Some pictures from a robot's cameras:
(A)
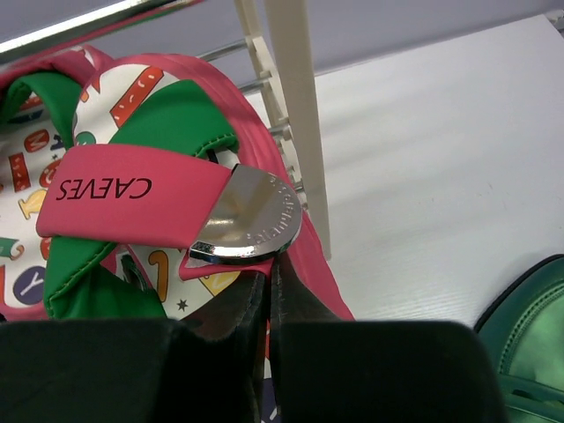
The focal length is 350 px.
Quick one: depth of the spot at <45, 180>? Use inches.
9.9 inches
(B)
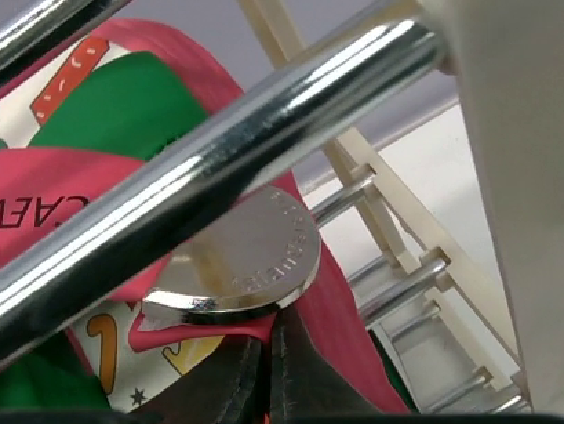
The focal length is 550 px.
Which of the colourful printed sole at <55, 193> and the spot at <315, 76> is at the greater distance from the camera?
the colourful printed sole at <55, 193>
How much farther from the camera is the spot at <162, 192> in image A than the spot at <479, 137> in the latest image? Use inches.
2.3 inches
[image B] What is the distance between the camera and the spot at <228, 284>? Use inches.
4.8 inches
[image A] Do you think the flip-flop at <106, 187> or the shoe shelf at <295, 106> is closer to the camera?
the flip-flop
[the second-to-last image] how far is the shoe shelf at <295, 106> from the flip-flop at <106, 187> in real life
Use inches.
3.9 inches
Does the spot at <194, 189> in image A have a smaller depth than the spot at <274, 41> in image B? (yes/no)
yes
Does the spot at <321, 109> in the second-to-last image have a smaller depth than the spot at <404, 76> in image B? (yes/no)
no
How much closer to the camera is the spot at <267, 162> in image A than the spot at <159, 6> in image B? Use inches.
8.2 inches
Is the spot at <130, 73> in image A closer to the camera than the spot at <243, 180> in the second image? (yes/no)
no
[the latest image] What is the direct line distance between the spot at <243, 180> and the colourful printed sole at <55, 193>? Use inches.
3.3 inches
